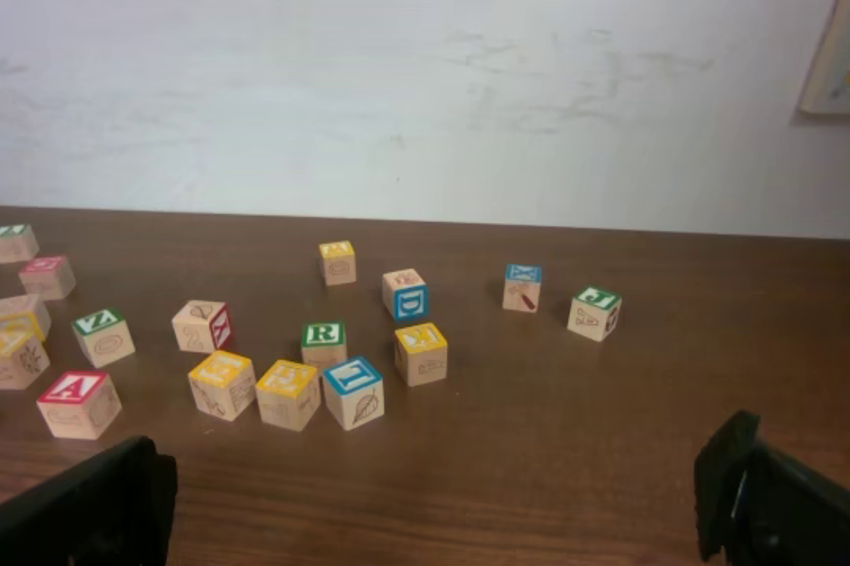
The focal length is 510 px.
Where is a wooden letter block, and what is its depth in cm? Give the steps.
Location: (287, 384)
Edge pixels: (280, 427), (296, 364)
Span in pixels = √((296 − 280)² + (427 − 364)²) = 65 px
True span ≈ 4.2 cm
Distance from the camera = focal length × true span / span in pixels = 510 × 4.2 / 65 = 33.0 cm
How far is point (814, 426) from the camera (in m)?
0.343
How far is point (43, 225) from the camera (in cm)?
63.4
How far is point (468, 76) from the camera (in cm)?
56.3
